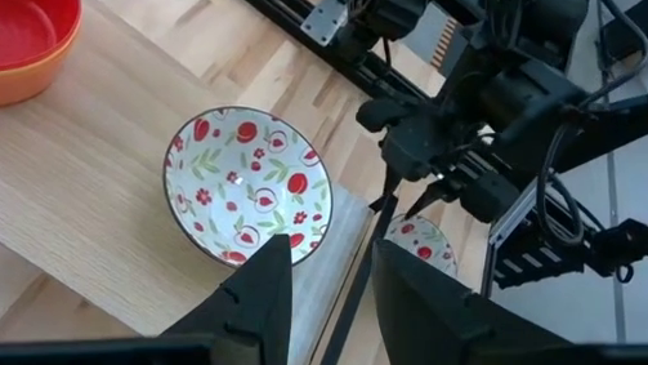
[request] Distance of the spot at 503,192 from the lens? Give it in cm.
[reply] Approx. 41.9cm
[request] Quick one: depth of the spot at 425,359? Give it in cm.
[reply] Approx. 7.4cm
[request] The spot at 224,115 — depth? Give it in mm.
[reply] Approx. 292mm
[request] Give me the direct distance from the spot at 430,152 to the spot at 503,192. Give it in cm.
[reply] Approx. 8.4cm
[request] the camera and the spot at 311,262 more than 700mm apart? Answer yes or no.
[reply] No
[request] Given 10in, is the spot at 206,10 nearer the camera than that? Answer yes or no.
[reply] No
